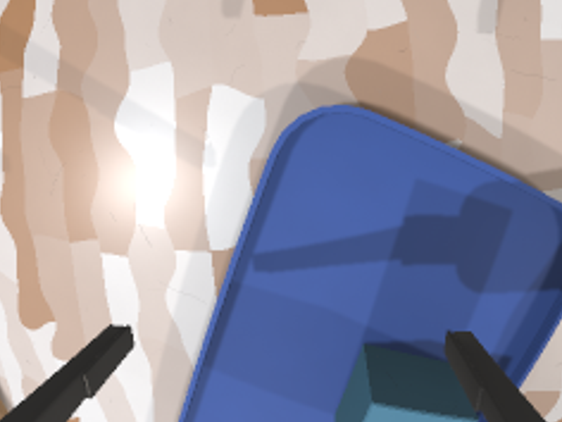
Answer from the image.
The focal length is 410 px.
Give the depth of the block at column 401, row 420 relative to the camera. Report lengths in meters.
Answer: 0.129 metres
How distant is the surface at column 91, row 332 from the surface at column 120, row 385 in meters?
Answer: 0.033 metres
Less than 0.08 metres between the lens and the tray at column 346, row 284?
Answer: no
